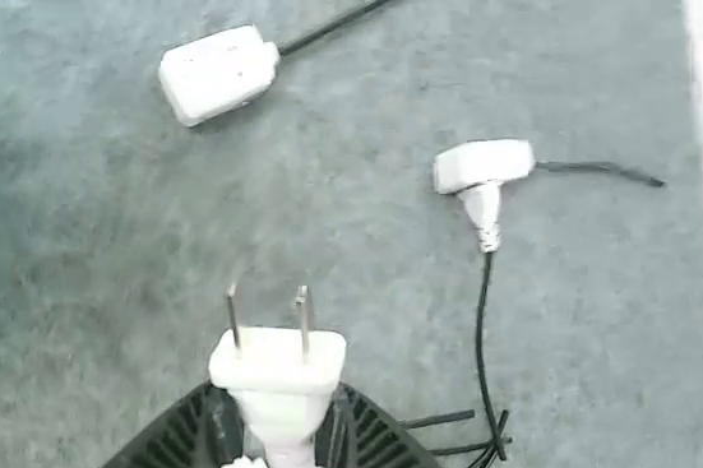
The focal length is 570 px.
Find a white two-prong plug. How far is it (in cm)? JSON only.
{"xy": [277, 365], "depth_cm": 10.8}
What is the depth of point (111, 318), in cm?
27.9
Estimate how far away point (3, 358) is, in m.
0.26
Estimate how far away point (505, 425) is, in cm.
36.2
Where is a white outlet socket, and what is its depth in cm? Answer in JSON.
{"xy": [213, 73], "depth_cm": 27.2}
